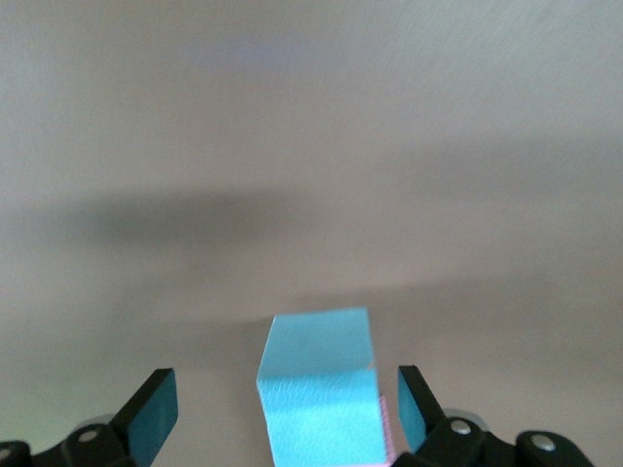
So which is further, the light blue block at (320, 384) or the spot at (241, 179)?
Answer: spot at (241, 179)
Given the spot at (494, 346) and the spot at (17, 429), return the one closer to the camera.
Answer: spot at (494, 346)
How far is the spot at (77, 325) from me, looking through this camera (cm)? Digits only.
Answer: 24.5
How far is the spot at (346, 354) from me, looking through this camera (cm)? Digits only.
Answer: 18.3
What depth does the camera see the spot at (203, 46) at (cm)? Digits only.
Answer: 18.8
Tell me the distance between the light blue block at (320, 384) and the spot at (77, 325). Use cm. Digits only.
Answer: 17.7
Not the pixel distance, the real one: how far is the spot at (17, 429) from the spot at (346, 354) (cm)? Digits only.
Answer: 26.5
